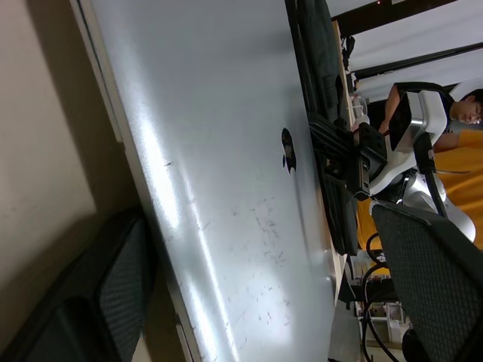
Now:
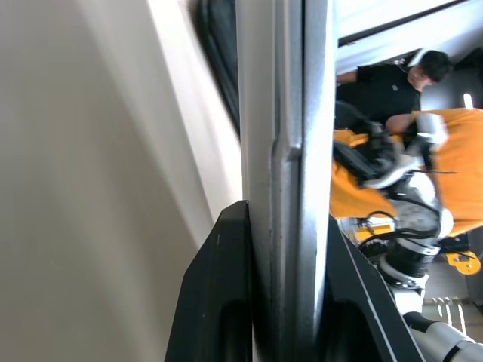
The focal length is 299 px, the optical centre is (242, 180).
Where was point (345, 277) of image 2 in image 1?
on the gripper
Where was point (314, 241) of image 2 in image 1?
moved
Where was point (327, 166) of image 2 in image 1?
moved
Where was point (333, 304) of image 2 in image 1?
on the gripper
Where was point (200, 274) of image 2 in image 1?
on the gripper
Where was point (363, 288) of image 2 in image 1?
on the gripper
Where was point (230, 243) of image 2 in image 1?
on the gripper
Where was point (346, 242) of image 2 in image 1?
on the gripper
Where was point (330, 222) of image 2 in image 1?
on the gripper
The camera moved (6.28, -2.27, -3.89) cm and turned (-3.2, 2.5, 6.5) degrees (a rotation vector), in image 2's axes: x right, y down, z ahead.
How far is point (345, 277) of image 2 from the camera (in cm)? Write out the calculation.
In image 1: it moves with the camera, so can't triangulate
Estimated depth ≈ 6.3 cm
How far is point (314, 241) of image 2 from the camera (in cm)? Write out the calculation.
In image 1: it moved, so can't triangulate
Estimated depth ≈ 5.6 cm
